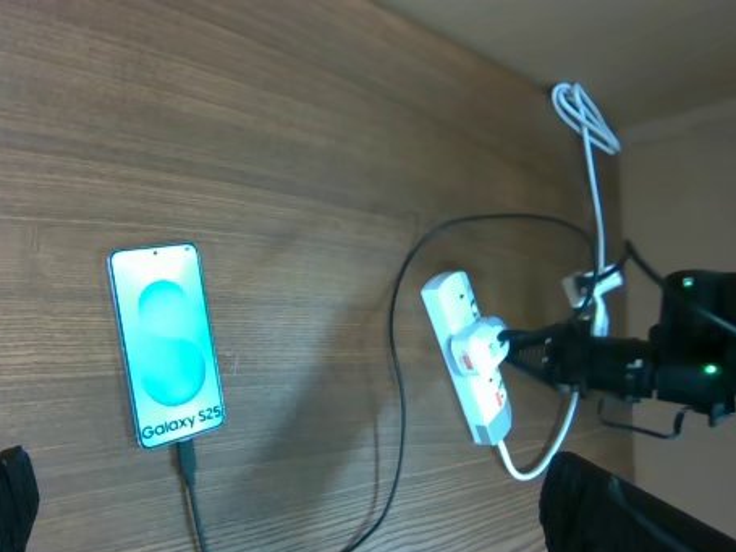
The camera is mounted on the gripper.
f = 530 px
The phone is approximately 2.7 inches in width.
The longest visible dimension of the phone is 5.6 inches.
